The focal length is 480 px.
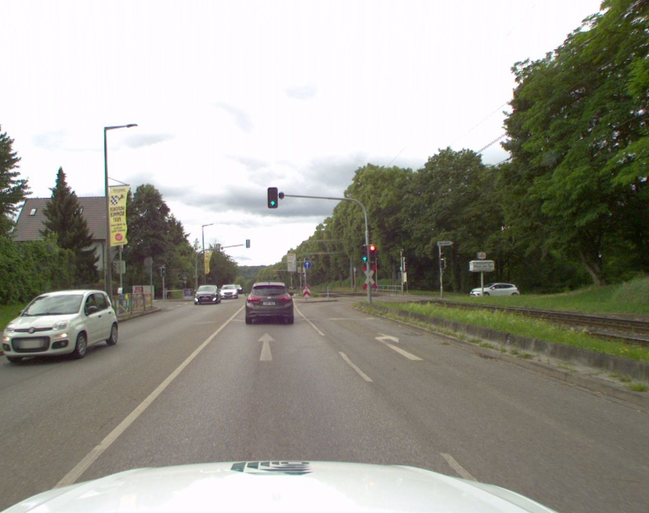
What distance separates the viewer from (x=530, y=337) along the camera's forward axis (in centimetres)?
955

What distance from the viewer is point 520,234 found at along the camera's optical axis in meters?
33.6

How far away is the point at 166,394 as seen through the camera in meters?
6.19

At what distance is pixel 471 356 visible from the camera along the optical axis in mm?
9825

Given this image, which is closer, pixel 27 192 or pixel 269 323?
pixel 269 323

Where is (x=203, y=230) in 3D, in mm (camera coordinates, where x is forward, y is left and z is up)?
(75310, 19783, 4066)

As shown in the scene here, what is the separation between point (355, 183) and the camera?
62.7 metres

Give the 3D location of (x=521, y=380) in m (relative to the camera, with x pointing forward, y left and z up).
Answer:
(7.50, -2.86, -1.83)

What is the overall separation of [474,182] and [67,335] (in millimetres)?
43862

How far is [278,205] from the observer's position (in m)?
24.5

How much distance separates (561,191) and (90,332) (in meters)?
23.4

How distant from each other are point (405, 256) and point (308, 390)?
46750mm

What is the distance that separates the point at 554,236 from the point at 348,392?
2739 centimetres

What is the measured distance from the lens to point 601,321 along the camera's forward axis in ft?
57.1

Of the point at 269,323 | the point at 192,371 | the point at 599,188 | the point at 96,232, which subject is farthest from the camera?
the point at 96,232

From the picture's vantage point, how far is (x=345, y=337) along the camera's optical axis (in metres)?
12.8

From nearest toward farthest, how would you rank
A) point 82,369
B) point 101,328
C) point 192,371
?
point 192,371 → point 82,369 → point 101,328

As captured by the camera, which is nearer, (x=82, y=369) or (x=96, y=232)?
(x=82, y=369)

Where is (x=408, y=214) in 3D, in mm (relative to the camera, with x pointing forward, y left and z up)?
(50543, -8122, 4086)

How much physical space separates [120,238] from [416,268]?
3376 centimetres

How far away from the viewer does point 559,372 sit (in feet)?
25.8

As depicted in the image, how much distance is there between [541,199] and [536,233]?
2777 mm

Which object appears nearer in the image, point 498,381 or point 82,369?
point 498,381
